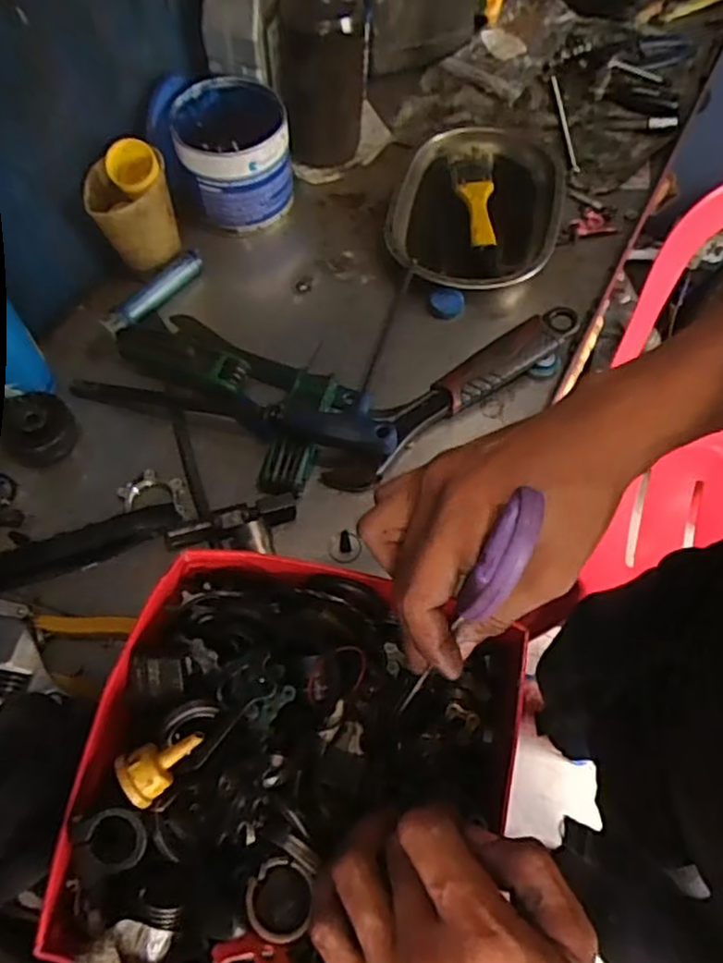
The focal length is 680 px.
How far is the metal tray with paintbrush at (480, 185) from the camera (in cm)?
64.9
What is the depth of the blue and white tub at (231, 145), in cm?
63.5
